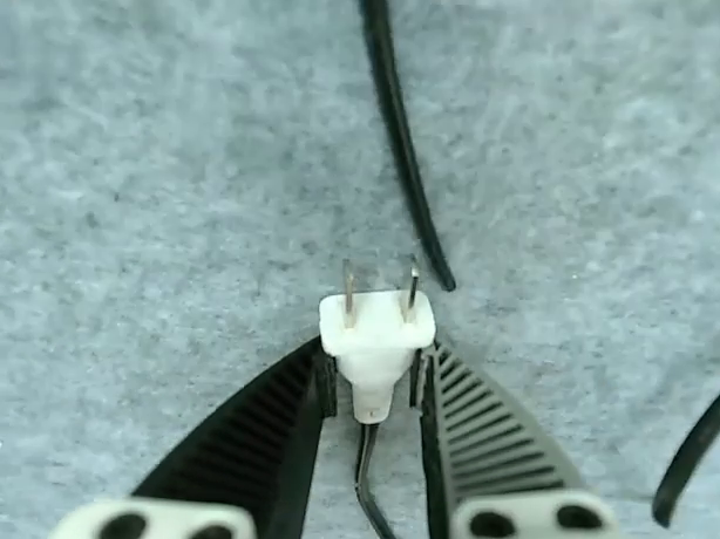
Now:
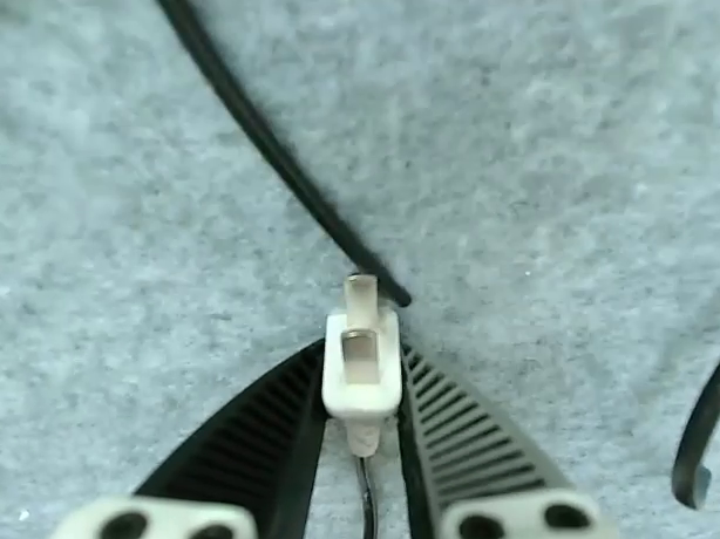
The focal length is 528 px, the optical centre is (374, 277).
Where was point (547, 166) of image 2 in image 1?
[624, 178]
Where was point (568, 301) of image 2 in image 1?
[600, 310]
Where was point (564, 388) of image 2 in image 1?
[570, 396]
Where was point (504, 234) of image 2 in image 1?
[566, 235]
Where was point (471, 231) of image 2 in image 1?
[539, 225]
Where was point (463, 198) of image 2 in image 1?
[542, 193]
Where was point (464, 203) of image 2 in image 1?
[541, 198]
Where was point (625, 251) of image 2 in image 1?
[666, 271]
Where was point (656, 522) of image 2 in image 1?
hidden
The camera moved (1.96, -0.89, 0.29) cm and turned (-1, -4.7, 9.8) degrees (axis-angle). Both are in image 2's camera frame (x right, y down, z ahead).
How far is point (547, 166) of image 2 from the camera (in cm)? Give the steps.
In image 1: (624, 178)
Lens distortion: small
Without the rotation = (624, 178) rotated by (1, 4.7, -9.8) degrees = (658, 117)
Parallax in x = 658 - 547 = 111 px
Pixels from centre = 658 - 374 = 284 px
Depth = (focal length * move right - pixels from centre * move ahead) / parallax = (528 * 1.96 - 284 * 0.29) / 111 = (1034.88 - 82.36) / 111 = 952.52 / 111 = 8.6 cm
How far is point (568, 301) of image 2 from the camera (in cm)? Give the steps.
In image 1: (600, 310)
Lens distortion: small
Without the rotation = (600, 310) rotated by (1, 4.7, -9.8) degrees = (655, 258)
Parallax in x = 655 - 568 = 87 px
Pixels from centre = 655 - 374 = 281 px
Depth = (focal length * move right - pixels from centre * move ahead) / parallax = (528 * 1.96 - 281 * 0.29) / 87 = (1034.88 - 81.49) / 87 = 953.39 / 87 = 11.0 cm
